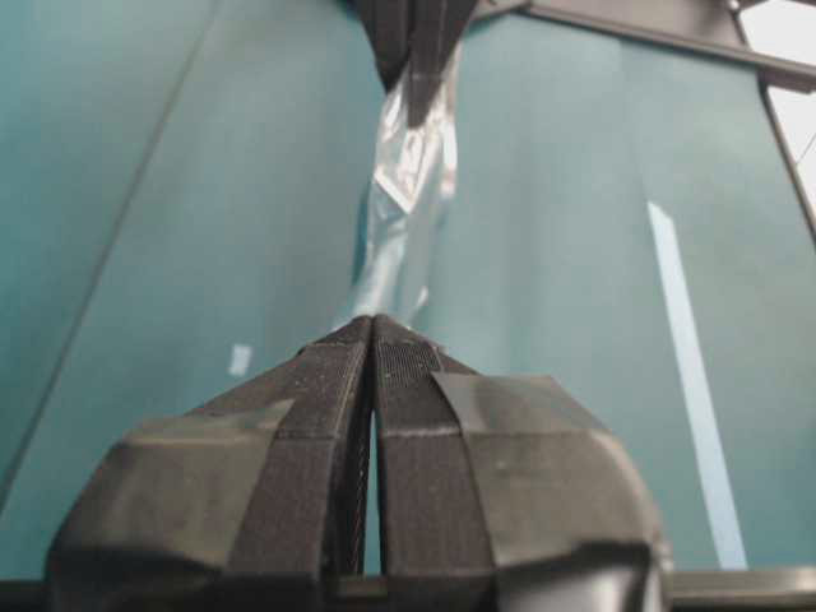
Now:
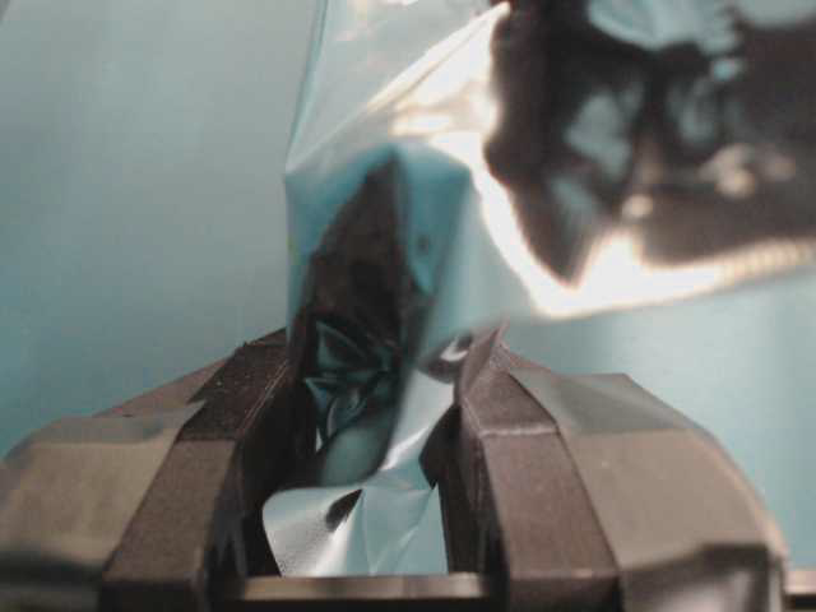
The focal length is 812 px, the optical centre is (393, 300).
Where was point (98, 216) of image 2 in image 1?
[212, 305]
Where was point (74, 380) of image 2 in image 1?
[205, 365]
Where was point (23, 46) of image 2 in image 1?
[177, 235]
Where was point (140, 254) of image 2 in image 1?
[230, 321]
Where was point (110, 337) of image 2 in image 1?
[218, 351]
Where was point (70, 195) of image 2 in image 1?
[200, 297]
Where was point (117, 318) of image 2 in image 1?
[221, 344]
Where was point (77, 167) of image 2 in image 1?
[202, 286]
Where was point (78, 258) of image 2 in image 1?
[204, 321]
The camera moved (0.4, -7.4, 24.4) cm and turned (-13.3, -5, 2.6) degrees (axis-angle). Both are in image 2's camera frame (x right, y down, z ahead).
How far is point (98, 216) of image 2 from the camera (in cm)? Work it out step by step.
Same point in image 1: (212, 305)
Lens distortion: small
Without the rotation = (212, 305) rotated by (13.3, 5, -2.6) degrees = (278, 122)
Parallax in x = 278 - 98 = 180 px
Pixels from centre = 278 - 393 = -115 px
Depth = (focal length · move right - pixels from centre · move ahead) / parallax = (812 · 0.4 - (-115) · 24.4) / 180 = (324.8 - (-2806)) / 180 = 3130.8 / 180 = 17.4 cm
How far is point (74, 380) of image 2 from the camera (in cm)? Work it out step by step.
Same point in image 1: (205, 365)
Lens distortion: small
Without the rotation = (205, 365) rotated by (13.3, 5, -2.6) degrees = (276, 183)
Parallax in x = 276 - 74 = 202 px
Pixels from centre = 276 - 393 = -117 px
Depth = (focal length · move right - pixels from centre · move ahead) / parallax = (812 · 0.4 - (-117) · 24.4) / 202 = (324.8 - (-2854.8)) / 202 = 3179.6 / 202 = 15.7 cm
